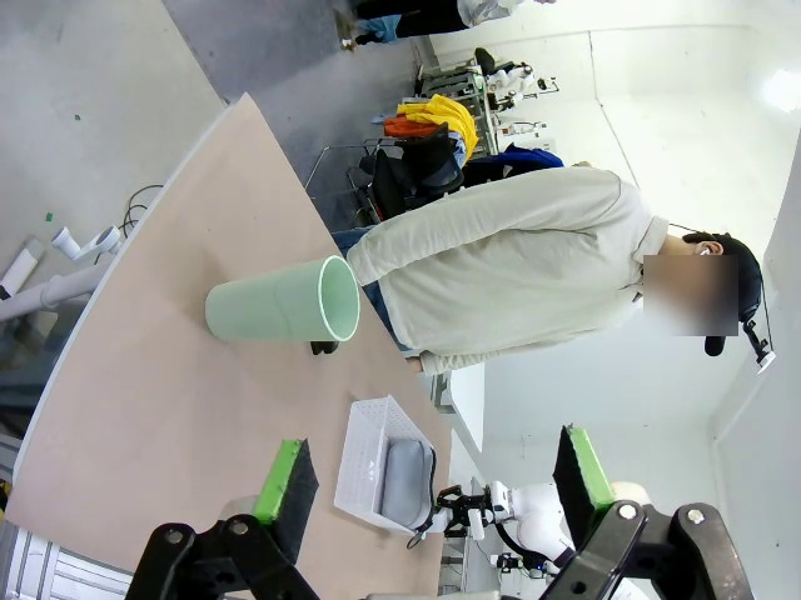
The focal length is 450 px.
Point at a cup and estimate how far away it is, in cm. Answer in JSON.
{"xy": [280, 300], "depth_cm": 43.1}
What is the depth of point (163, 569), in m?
0.08
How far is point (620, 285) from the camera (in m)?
0.92
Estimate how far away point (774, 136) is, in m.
3.40
